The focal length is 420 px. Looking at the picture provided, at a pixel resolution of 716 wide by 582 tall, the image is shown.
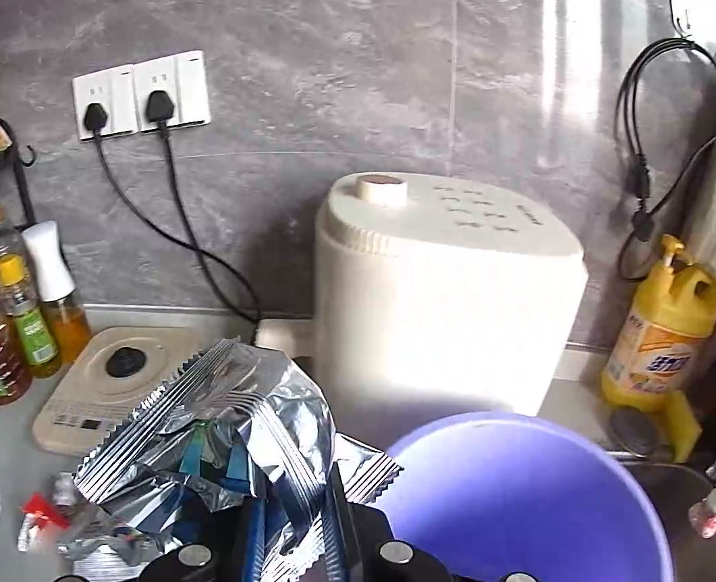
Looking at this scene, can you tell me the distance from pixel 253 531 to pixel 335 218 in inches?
8.31

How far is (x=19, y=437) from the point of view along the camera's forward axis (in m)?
0.357

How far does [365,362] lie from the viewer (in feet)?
0.904

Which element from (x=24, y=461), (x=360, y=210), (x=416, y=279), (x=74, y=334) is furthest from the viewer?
(x=74, y=334)

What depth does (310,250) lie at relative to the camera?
49.1 centimetres

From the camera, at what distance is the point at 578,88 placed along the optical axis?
374 millimetres

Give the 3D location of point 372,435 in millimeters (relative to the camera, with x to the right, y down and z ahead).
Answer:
(13, 107, 298)

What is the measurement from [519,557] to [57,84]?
2.261ft

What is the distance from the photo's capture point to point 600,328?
510mm

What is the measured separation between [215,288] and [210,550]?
47.8 centimetres

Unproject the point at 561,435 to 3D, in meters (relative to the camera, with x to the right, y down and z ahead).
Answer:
(0.132, 0.083, 0.229)

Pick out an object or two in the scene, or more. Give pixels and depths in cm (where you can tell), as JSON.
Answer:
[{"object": "sink", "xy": [695, 514]}, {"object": "purple bin", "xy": [525, 501], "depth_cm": 24.7}, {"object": "yellow detergent bottle", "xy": [660, 325]}, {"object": "cream air fryer", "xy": [437, 298], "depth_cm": 24.4}, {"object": "silver foil snack wrapper", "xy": [216, 439], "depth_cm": 9.8}]

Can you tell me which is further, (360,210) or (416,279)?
(360,210)

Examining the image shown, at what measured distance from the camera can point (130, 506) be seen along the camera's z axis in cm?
9.1

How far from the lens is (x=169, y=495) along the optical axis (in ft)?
0.308

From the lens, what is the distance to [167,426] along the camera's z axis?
10.3cm

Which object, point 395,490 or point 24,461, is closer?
point 395,490

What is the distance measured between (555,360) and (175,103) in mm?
440
